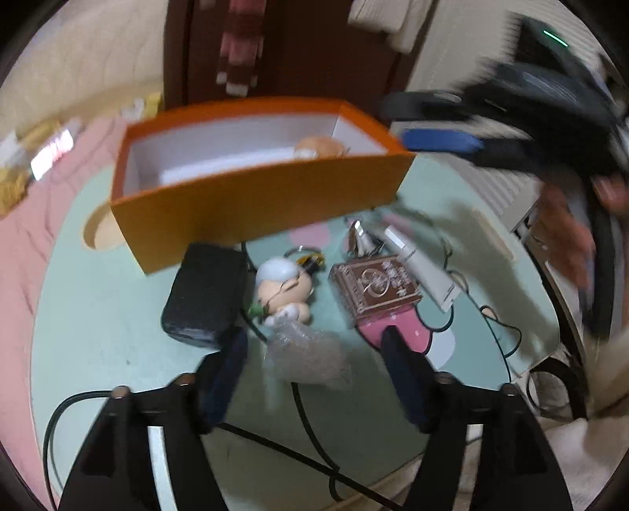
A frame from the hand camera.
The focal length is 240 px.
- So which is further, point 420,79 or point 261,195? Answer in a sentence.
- Point 420,79 lies farther out.
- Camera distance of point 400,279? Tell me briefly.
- Roughly 0.156 meters.
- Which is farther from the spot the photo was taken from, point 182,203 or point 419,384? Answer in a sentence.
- That's point 182,203.
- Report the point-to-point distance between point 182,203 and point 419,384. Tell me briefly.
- Straight line: 0.138 meters.
